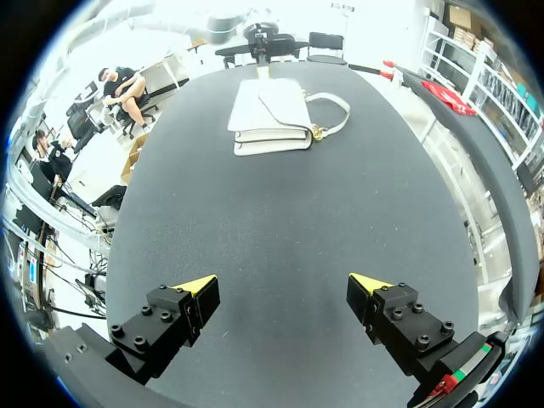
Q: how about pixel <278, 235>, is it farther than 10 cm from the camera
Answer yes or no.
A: yes
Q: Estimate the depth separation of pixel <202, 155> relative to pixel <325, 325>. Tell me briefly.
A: The extra depth of pixel <202, 155> over pixel <325, 325> is 12.5 cm.
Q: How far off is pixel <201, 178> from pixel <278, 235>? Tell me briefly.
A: The direct distance between pixel <278, 235> and pixel <201, 178> works out to 16.4 cm.
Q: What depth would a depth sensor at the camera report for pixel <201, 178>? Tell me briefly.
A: From where the picture was taken, pixel <201, 178> is about 27.7 cm away.
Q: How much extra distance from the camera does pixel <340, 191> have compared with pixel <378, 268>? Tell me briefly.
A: The camera's distance to pixel <340, 191> is greater than its distance to pixel <378, 268> by 5.3 cm.
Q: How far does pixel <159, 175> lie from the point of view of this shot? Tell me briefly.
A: The camera is separated from pixel <159, 175> by 28.6 cm.
